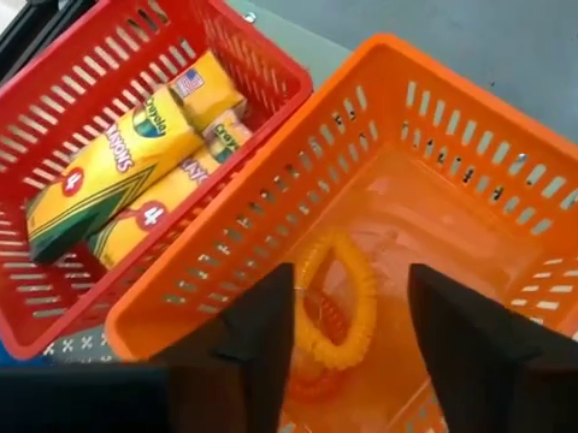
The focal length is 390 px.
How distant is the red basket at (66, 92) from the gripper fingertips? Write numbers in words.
eighteen centimetres
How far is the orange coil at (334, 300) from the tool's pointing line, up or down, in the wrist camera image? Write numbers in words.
down by five centimetres
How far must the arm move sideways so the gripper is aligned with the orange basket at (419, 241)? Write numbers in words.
right by four centimetres
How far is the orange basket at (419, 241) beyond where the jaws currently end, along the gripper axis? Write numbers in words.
seven centimetres
